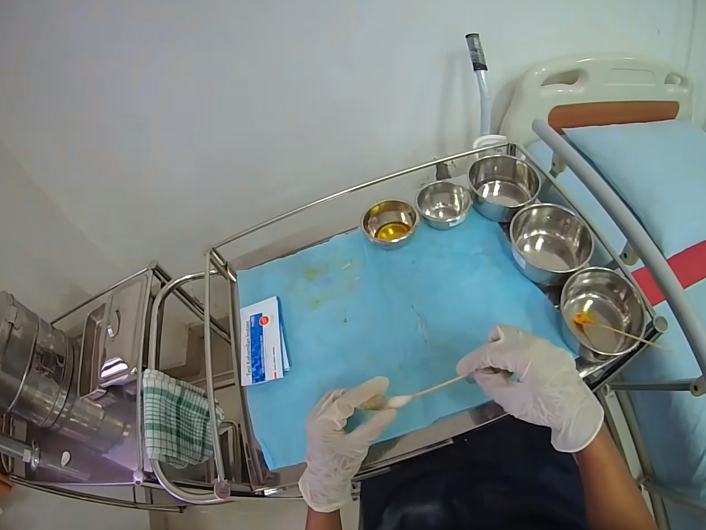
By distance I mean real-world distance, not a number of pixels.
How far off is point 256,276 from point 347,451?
33.6 centimetres

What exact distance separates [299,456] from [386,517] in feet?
0.74

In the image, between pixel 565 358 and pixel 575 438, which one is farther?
pixel 565 358

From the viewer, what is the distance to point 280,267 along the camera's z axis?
0.56 metres

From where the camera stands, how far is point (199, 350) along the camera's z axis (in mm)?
1435

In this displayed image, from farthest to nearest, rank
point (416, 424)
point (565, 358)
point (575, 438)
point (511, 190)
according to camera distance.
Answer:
1. point (511, 190)
2. point (416, 424)
3. point (565, 358)
4. point (575, 438)

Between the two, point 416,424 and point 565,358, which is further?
point 416,424

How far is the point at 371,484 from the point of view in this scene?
0.55 metres

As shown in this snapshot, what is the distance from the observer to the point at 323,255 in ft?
1.81

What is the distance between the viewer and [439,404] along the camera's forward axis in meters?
0.36

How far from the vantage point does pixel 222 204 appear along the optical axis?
1.42 metres

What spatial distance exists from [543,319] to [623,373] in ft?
1.21

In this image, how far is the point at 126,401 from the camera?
670 millimetres

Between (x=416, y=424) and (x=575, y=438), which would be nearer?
(x=575, y=438)

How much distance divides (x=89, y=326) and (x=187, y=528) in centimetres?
109.4

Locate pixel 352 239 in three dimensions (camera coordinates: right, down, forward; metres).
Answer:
(-0.001, -0.041, 0.555)

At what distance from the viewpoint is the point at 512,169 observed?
1.649 feet

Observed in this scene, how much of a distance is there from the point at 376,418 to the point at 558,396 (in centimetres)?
17.9

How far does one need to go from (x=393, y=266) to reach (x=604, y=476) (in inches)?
15.51

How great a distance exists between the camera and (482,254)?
18.84 inches

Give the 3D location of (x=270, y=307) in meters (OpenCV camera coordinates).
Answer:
(-0.124, 0.063, 0.503)

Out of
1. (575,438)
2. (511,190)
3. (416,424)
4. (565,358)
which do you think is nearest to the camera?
(575,438)

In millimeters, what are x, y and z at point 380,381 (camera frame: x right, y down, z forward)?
(29, 123, 349)
